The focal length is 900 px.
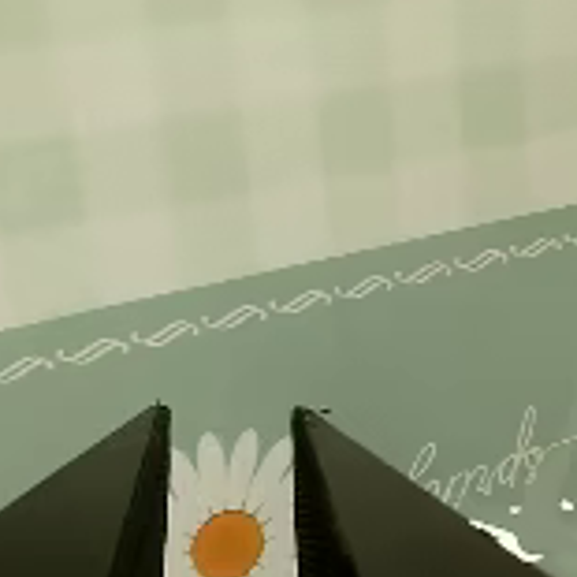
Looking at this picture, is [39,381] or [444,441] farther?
[444,441]

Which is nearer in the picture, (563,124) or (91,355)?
(91,355)

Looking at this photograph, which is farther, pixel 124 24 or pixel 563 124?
pixel 563 124

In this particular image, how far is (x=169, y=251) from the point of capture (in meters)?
0.42

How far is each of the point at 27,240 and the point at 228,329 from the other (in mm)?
105

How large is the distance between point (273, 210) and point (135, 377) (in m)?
0.10

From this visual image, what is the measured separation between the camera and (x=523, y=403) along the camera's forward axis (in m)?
0.51

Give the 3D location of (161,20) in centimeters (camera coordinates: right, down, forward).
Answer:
(-5.6, -11.9, 39.7)

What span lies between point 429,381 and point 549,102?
0.529 feet

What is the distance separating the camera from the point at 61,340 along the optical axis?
1.315ft

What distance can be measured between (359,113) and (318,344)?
11.6 cm

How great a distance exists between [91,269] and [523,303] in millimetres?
238

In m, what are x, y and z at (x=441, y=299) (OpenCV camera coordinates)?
(0.080, 0.006, 0.477)

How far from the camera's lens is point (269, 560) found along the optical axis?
1.493 ft

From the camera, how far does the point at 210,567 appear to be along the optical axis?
0.44 m

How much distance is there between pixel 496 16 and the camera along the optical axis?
462 millimetres

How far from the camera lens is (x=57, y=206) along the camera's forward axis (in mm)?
392

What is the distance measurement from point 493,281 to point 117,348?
0.679 ft

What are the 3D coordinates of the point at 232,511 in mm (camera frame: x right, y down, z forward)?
(-28, 112, 444)

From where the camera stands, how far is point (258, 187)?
0.43m

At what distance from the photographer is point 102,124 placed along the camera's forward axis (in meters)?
0.39
